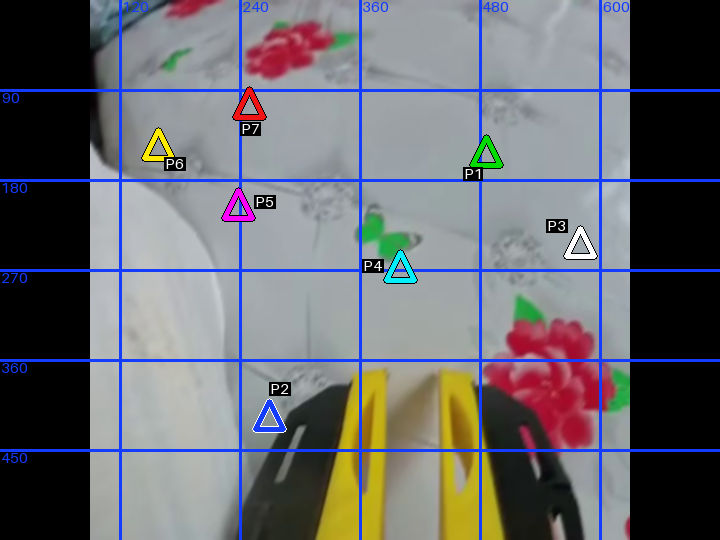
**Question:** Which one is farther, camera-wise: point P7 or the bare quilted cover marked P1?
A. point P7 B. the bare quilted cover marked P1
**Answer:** A

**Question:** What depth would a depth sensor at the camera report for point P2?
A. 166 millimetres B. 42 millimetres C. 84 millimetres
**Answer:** A

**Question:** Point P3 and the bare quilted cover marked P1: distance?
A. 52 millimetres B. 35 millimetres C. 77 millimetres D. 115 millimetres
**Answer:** C

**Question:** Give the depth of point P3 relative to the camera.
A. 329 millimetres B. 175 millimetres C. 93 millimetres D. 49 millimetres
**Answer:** B

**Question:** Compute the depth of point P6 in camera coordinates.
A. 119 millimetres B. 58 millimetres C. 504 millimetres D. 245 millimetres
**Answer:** D

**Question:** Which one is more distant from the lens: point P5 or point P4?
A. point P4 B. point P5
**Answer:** B

